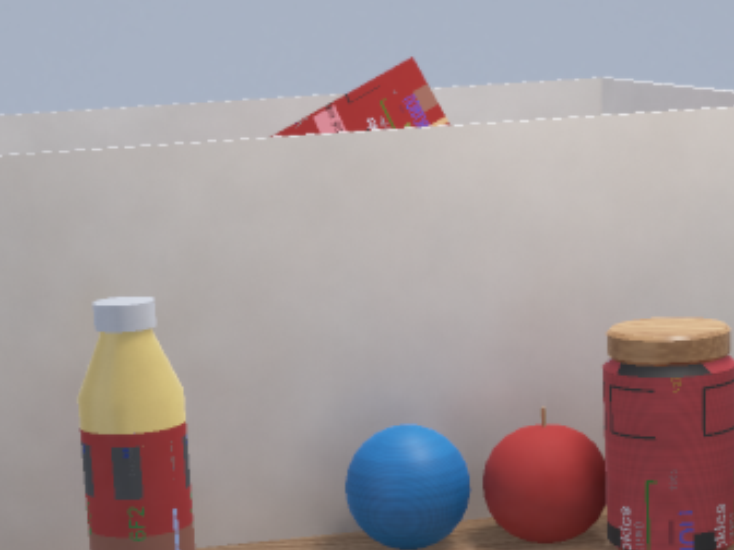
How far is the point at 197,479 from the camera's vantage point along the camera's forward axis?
1.12m

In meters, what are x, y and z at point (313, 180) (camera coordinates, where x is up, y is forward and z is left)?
(0.051, 1.113, 0.029)

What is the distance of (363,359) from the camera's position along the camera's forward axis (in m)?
1.13

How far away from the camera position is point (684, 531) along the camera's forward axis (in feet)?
3.41

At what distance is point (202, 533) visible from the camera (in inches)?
44.29

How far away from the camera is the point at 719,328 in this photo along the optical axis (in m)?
1.05

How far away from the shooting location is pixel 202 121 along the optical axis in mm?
1494

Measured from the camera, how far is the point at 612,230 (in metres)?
1.15

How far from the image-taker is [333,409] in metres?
1.13

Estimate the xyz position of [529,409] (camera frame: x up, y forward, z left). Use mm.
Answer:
(-75, 1153, -91)
